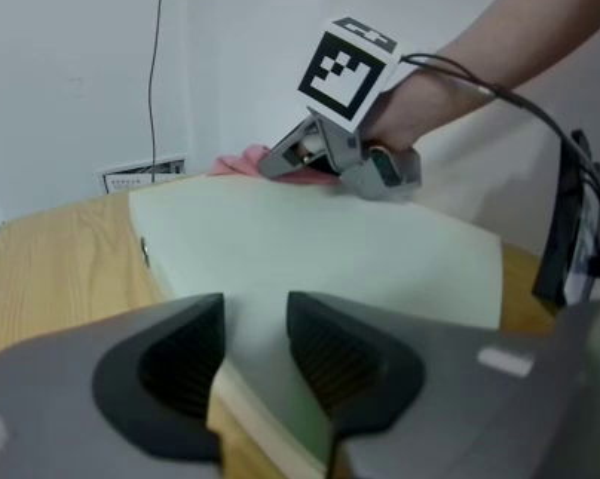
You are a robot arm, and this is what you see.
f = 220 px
Pixel (86, 318) is more remote from the camera than pixel (201, 358) by 2.2 inches.
From the look of it, pixel (213, 368) is 3.8 inches from the camera.
Pixel (147, 64) appears at a camera distance of 17.1 inches.
